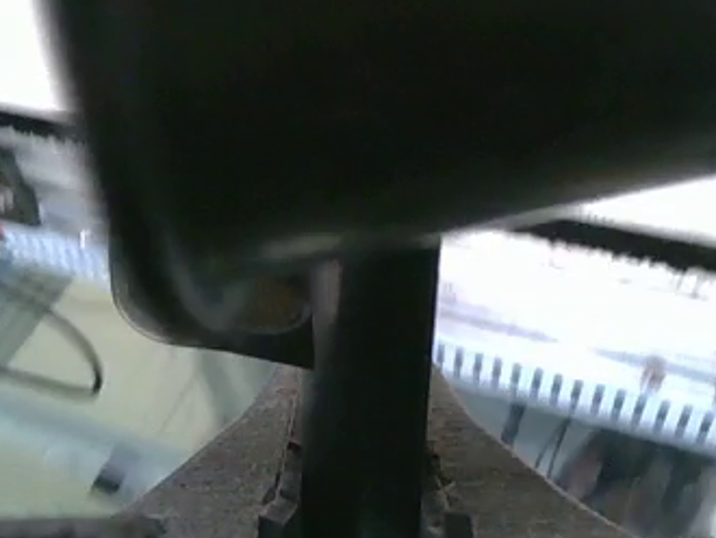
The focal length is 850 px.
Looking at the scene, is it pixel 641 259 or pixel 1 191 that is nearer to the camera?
pixel 641 259

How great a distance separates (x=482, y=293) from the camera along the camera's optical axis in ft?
1.427

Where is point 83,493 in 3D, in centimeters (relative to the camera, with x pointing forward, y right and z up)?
(97.5, -31.4, -25.7)

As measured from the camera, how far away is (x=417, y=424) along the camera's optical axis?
0.299ft

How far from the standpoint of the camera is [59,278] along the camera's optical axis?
61.9 cm

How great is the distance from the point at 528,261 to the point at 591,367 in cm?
8.2

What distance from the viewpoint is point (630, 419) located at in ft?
1.532

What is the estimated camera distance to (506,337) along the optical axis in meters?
0.455

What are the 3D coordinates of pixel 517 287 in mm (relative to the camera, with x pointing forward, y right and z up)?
(420, 79, -9)

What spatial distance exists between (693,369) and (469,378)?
0.429 feet

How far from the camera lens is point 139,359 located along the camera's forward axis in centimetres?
67.8

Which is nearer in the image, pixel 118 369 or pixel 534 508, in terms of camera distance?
pixel 534 508

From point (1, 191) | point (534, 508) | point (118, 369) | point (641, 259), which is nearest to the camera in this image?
point (534, 508)

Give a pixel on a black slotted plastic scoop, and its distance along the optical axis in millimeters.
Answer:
(367, 391), 86 millimeters

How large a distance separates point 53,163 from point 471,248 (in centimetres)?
25.7

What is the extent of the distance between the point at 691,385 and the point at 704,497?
113mm

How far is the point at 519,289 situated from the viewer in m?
0.420

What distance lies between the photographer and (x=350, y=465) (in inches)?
3.53
